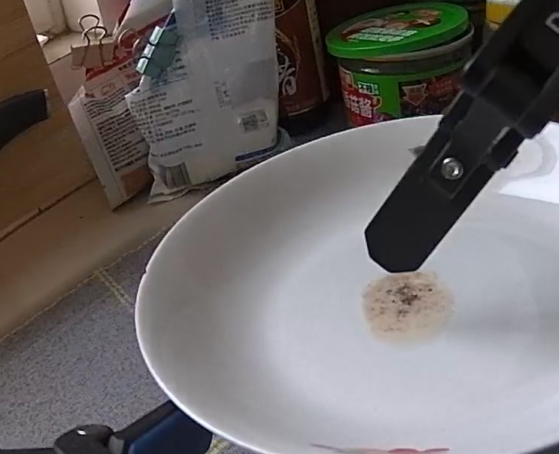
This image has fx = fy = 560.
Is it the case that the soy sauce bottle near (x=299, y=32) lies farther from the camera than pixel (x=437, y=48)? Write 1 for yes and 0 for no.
1
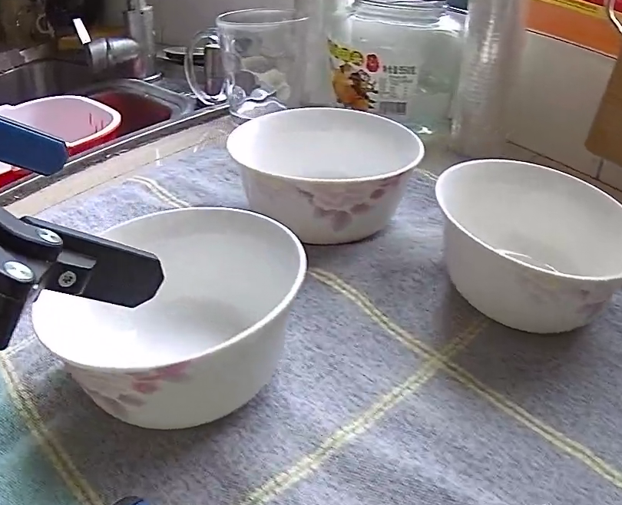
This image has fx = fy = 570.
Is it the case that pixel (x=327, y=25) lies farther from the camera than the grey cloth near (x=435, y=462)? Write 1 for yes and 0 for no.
1
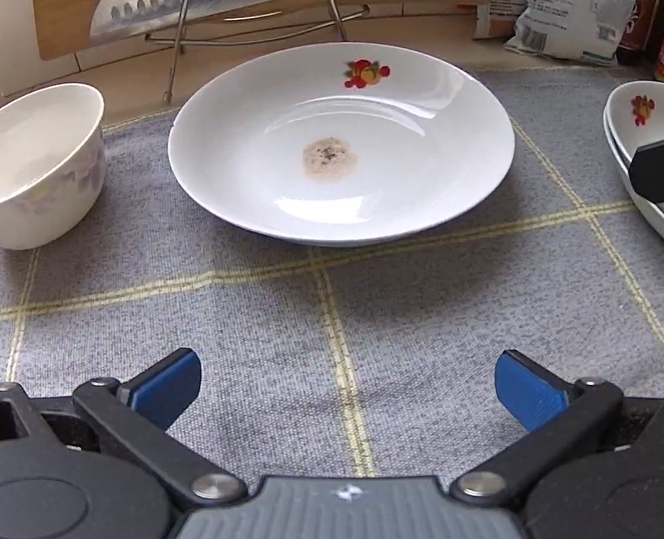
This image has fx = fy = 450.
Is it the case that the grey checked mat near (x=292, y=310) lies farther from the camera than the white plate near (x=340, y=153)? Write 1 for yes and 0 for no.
0
